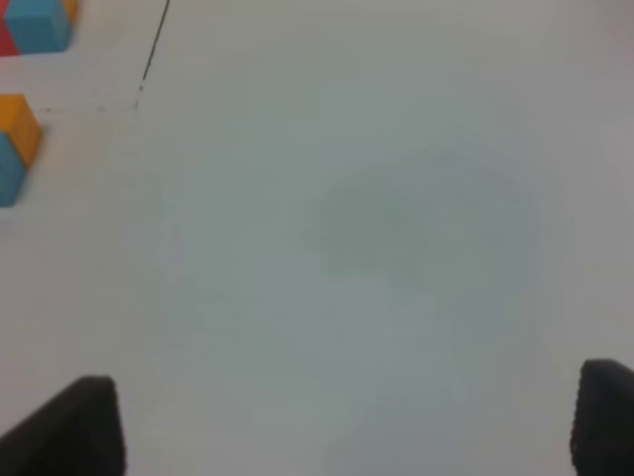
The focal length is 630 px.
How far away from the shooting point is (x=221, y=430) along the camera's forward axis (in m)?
0.31

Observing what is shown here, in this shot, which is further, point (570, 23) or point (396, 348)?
point (570, 23)

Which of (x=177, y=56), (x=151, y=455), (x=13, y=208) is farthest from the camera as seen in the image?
(x=177, y=56)

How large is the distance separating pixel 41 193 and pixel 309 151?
178 mm

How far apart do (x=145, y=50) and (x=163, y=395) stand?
0.979 feet

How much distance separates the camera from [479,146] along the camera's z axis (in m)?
0.43

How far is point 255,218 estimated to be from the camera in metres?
0.40

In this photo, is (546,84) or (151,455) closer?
(151,455)

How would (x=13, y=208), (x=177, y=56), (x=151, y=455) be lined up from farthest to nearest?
(x=177, y=56) > (x=13, y=208) > (x=151, y=455)

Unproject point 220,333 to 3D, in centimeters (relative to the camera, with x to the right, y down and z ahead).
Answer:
(-5.3, 5.2, 34.5)

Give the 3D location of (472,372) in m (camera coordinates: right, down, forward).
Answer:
(0.080, 0.069, 0.327)

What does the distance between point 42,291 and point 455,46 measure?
0.35m

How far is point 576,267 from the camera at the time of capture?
0.36 m

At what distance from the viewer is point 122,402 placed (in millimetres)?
322

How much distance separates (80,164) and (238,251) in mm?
135

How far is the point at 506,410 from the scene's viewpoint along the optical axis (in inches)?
12.35

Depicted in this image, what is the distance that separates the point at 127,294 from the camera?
0.36 metres

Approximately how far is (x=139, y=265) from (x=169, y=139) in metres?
0.11

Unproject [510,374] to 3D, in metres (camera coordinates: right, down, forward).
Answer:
(0.099, 0.070, 0.326)

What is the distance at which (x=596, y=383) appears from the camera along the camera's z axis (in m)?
0.11

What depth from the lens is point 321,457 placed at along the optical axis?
0.991 feet

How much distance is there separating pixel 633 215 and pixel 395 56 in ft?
0.69

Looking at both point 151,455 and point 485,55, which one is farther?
point 485,55
